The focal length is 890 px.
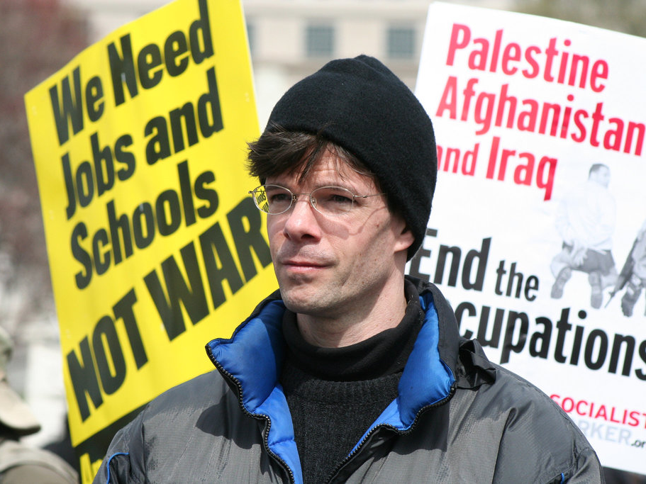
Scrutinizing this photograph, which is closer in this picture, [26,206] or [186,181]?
[186,181]

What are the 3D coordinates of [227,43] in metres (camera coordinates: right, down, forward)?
(-0.34, -0.71, 3.17)

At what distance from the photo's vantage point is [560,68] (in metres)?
2.99

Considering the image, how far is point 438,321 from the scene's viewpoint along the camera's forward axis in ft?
7.03

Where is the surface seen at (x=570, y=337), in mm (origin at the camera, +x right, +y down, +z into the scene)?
(794, 307, 2867)

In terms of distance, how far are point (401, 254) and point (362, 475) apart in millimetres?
623

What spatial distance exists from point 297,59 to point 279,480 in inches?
1971

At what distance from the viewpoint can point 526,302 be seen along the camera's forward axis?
9.54ft

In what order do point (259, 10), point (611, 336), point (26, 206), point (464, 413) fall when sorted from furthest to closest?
1. point (259, 10)
2. point (26, 206)
3. point (611, 336)
4. point (464, 413)

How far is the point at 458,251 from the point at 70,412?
1.54m

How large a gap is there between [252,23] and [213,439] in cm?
5030

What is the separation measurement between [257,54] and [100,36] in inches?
634

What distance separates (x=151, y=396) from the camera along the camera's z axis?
124 inches

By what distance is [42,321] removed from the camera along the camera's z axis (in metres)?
28.1

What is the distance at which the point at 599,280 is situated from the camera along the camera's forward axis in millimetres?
2887

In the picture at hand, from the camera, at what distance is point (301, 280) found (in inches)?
84.2

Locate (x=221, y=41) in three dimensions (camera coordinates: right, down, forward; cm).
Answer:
(-36, -72, 318)

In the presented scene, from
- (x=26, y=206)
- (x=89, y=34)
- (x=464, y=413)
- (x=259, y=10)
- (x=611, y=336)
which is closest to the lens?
(x=464, y=413)

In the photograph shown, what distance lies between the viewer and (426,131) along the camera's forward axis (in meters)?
2.26

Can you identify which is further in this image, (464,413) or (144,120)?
(144,120)

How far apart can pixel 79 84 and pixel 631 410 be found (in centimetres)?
232

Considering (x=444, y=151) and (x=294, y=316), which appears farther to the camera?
(x=444, y=151)

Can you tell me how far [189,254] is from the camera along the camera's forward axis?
10.4 ft
